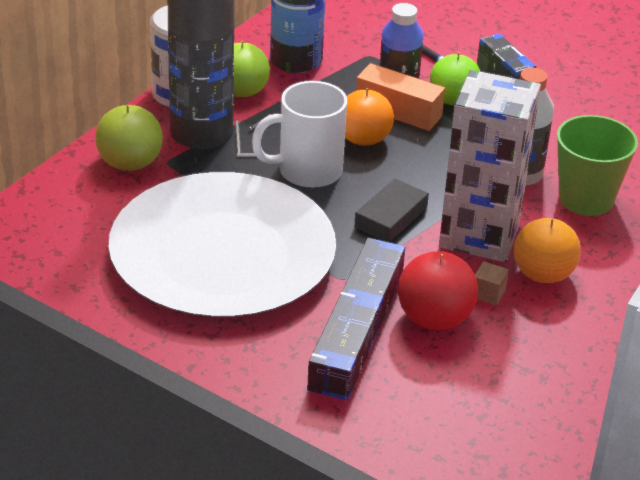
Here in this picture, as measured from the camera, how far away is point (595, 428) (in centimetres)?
155.9

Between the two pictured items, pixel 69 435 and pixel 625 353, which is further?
pixel 69 435

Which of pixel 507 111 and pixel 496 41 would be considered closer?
pixel 507 111

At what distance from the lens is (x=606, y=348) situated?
1.649 m

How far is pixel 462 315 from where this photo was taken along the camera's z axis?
1628 mm

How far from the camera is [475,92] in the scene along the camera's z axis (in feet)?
5.458

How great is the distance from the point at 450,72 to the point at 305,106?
0.204 m

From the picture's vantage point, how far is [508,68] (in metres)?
1.946

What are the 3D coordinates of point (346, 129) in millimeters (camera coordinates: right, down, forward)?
(31, -130, 1881)

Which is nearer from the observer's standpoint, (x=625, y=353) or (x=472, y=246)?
(x=625, y=353)

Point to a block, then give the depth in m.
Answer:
[405,95], 1.927 m

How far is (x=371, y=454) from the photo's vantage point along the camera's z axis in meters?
1.520

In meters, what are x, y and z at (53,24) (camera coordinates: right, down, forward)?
(-0.349, -0.282, 2.093)

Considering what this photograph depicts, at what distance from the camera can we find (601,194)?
179.7cm

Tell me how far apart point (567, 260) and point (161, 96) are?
55.8 cm

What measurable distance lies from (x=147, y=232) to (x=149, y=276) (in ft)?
0.250

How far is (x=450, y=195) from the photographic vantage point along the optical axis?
1717mm

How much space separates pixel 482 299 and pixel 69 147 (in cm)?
53.2
